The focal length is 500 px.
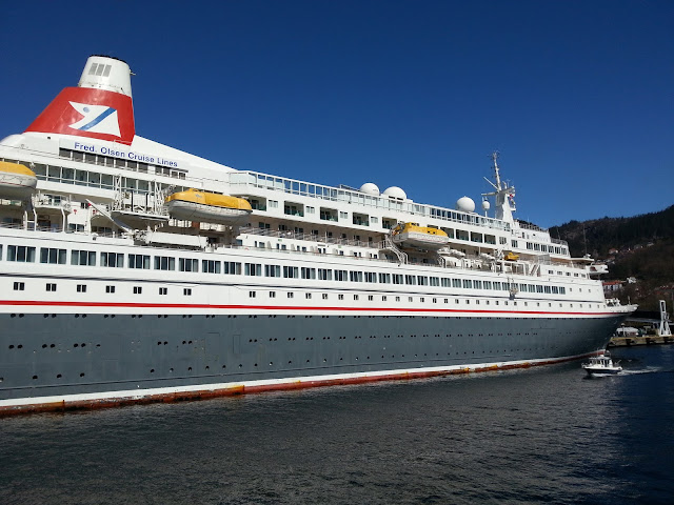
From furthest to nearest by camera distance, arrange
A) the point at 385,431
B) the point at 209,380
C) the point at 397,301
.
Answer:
1. the point at 397,301
2. the point at 209,380
3. the point at 385,431

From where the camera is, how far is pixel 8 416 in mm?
19031

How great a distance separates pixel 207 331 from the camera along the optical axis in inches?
939

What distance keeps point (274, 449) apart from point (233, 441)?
172 cm

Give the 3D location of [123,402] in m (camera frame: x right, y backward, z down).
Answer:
(-9.15, -21.33, 6.44)

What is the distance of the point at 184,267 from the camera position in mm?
23781

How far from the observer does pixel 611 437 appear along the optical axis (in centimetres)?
1736

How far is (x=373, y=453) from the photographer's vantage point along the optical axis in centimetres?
1556

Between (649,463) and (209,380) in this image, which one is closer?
(649,463)

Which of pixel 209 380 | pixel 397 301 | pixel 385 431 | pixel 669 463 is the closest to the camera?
pixel 669 463

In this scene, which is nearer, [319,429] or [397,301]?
[319,429]

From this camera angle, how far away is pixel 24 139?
23688 mm

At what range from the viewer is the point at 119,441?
1634 centimetres

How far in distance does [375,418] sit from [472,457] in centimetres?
545

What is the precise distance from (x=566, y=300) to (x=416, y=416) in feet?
80.7

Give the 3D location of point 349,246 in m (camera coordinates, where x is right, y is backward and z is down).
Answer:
(0.78, -32.03, -0.37)

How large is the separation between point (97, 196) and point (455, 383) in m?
21.8

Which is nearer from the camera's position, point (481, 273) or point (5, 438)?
point (5, 438)

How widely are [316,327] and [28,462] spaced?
1511cm

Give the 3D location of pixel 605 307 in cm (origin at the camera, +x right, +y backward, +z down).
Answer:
(2280, -4228, 470)

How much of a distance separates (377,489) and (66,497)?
768 centimetres

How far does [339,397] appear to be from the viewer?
24.2m

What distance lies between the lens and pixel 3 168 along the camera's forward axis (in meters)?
20.4
